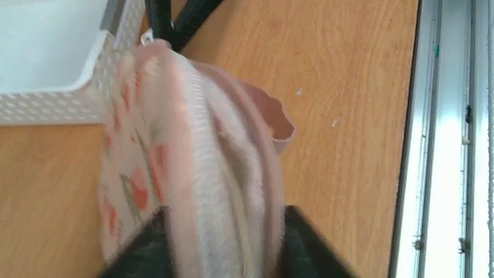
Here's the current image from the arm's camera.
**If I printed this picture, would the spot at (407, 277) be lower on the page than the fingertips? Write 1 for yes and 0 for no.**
1

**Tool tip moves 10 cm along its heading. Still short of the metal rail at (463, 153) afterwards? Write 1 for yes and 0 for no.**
1

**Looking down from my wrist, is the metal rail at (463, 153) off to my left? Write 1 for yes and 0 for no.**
0

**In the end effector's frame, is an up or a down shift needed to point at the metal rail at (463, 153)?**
down

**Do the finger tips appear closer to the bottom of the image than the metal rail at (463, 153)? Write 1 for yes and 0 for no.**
1

